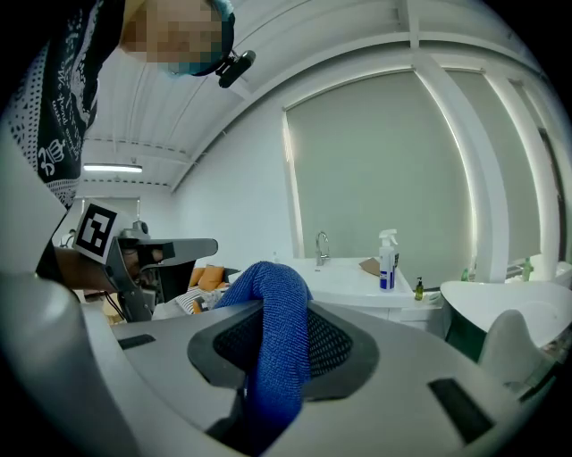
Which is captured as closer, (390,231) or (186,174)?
(390,231)

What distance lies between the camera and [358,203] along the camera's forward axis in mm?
1007

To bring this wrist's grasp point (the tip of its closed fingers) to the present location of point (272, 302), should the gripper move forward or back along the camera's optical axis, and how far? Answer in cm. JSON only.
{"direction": "back", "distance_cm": 1.8}

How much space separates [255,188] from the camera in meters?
1.449

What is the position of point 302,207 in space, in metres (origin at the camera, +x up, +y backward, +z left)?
(0.247, -1.291, -0.162)

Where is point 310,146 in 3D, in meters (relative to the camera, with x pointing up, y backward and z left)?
(0.855, -1.192, -0.245)

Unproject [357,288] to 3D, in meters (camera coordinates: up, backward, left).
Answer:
(-0.238, -0.512, -0.307)

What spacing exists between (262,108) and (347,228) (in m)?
1.777

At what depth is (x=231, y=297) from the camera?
94 mm

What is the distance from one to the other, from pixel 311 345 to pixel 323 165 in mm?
1317

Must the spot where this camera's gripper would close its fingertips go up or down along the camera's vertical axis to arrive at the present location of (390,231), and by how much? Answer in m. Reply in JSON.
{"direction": "up", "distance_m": 0.058}

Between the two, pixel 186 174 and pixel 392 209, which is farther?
pixel 186 174

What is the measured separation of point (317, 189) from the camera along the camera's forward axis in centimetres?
119.3

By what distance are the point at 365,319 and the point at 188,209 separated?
3.513 metres

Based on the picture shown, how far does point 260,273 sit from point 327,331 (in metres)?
0.061

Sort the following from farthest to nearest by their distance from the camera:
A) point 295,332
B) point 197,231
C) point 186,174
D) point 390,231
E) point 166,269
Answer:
point 186,174, point 197,231, point 390,231, point 166,269, point 295,332

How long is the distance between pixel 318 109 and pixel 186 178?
10.628 ft

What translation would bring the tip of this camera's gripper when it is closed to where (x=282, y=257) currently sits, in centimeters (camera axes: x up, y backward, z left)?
(-18.2, -116.5, 2.2)

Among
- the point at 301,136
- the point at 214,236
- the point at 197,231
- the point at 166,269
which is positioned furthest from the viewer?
the point at 197,231

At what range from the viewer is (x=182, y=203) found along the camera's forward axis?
288.9cm

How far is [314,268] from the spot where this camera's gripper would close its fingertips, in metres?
0.913

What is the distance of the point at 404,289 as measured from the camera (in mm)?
396

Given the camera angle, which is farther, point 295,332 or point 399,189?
point 399,189

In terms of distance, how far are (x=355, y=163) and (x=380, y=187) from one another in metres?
0.290

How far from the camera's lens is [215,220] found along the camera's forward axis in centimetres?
195.3

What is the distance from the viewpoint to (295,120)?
49.59 inches

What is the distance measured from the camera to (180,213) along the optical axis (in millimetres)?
3048
